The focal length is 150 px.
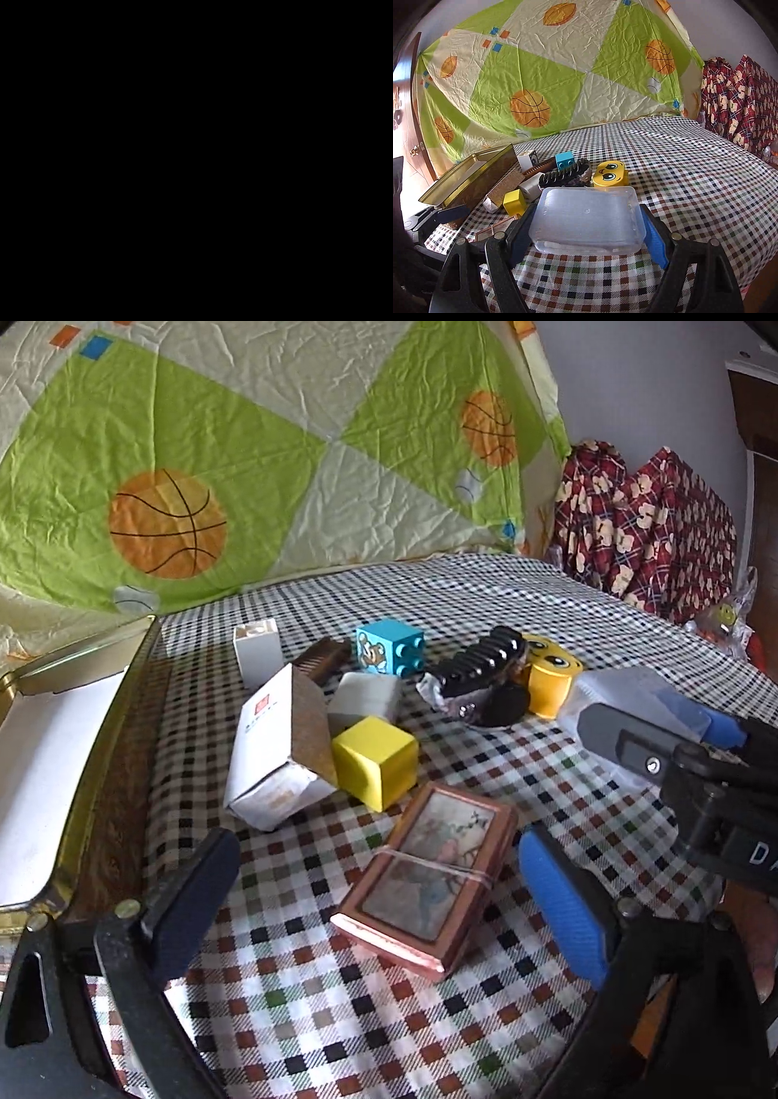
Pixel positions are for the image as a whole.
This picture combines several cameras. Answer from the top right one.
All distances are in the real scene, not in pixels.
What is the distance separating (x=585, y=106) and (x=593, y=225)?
0.49 meters

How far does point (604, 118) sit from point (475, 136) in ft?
1.91

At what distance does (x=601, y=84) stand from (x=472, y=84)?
0.54m

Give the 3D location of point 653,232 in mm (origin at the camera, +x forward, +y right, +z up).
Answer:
(79, 41, -41)

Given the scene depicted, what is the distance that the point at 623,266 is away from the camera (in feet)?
0.33

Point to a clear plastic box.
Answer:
[588, 222]

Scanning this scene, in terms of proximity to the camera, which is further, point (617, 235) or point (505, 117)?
point (505, 117)

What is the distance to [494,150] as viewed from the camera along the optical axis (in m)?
0.41

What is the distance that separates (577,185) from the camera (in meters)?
0.19

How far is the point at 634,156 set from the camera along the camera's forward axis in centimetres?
28.3

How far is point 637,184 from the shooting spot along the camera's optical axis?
0.20 metres

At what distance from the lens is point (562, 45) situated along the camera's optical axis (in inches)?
15.60

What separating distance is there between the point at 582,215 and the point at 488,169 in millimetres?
274

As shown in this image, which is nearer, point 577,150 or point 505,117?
point 577,150

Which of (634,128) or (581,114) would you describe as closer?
(634,128)

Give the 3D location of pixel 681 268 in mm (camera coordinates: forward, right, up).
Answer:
(45, 44, -47)

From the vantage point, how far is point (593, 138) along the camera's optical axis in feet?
1.42

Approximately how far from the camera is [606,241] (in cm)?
8.3
